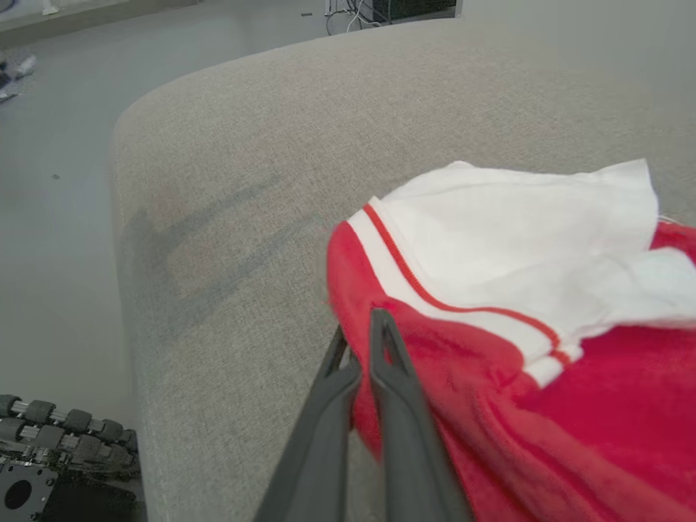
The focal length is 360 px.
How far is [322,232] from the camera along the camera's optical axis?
184mm

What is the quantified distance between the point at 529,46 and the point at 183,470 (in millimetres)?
438

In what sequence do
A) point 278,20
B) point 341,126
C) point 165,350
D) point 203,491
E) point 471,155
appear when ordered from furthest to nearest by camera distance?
point 278,20, point 341,126, point 471,155, point 165,350, point 203,491

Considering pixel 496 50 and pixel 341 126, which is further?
pixel 496 50

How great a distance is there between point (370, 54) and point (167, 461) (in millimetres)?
361

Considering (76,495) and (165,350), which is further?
(76,495)

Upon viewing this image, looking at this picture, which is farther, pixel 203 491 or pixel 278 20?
pixel 278 20

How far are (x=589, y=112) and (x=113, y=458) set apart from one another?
0.499 metres

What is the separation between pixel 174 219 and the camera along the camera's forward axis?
21.0 cm

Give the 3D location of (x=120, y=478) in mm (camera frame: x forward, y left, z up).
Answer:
(348, 221, -212)

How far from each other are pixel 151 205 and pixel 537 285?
8.54 inches

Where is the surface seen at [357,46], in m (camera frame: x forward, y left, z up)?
(0.367, -0.009, 0.221)

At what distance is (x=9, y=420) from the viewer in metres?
0.296

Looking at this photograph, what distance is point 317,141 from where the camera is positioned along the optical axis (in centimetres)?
23.9

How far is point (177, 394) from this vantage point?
148 millimetres

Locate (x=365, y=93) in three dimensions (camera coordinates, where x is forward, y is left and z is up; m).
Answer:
(0.281, -0.013, 0.132)

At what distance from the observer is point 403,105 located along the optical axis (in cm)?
26.3

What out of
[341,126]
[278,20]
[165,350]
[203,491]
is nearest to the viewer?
[203,491]

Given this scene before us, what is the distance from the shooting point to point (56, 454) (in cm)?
30.4

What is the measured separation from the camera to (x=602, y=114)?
250 mm

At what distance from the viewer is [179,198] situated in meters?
0.221

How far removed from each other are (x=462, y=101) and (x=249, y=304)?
0.705 ft

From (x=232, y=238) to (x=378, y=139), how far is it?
11.3 cm
